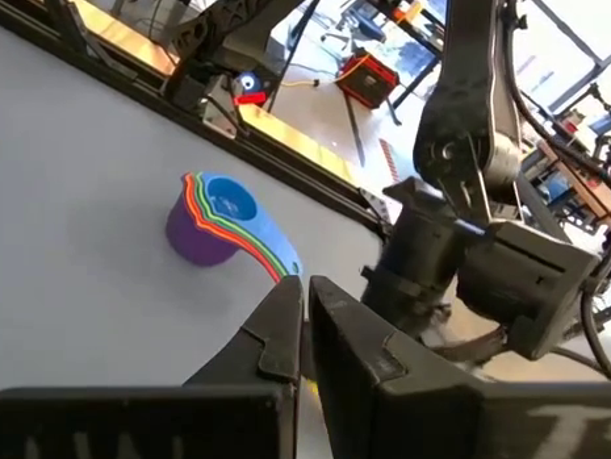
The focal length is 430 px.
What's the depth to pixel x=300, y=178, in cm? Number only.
63.8

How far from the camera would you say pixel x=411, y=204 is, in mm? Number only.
326

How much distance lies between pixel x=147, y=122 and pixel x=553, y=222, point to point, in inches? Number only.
134.3

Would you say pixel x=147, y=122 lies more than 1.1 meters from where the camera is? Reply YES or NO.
NO

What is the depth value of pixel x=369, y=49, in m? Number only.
4.316

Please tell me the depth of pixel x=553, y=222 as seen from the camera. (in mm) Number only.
3277

